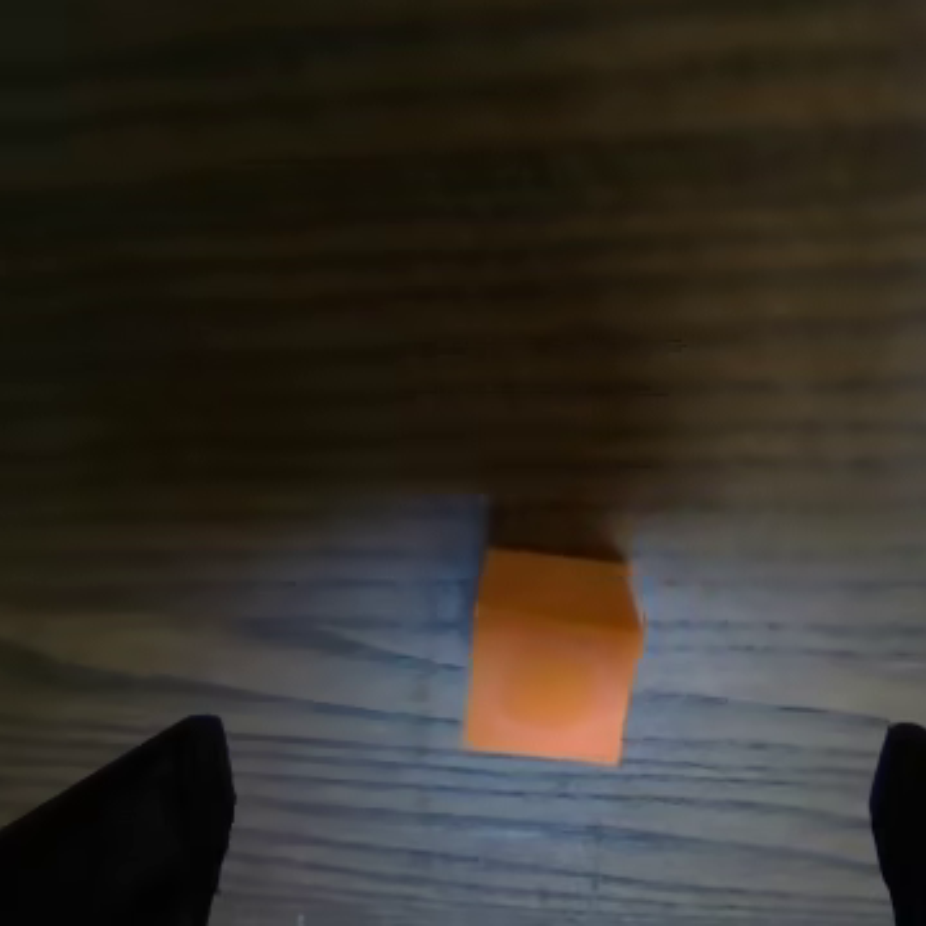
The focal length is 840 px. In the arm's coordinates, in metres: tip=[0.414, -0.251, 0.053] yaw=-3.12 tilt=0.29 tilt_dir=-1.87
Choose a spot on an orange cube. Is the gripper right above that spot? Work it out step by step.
Orange cube: at (556, 618)
Where the gripper would land: (538, 656)
Offset right in the image: about 0.003 m
Offset up in the image: about 0.005 m
Image right, in the arm's axes = (cos(yaw), sin(yaw)) = (cos(-3.12), sin(-3.12)) = (-1.000, -0.022)
Image up, in the arm's axes = (-sin(yaw), cos(yaw)) = (0.022, -1.000)
Move = offset right * image right + offset up * image up = 0.003 * (-1.000, -0.022) + 0.005 * (0.022, -1.000) = (-0.003, -0.005) m
Target = tip + move = (0.414, -0.251) + (-0.003, -0.005) = (0.411, -0.256) m
Length of the move = sqrt((-0.003)^2 + (-0.005)^2) = 0.006 m
Lined up (within 0.02 m)? 0.006 < 0.02, so yes
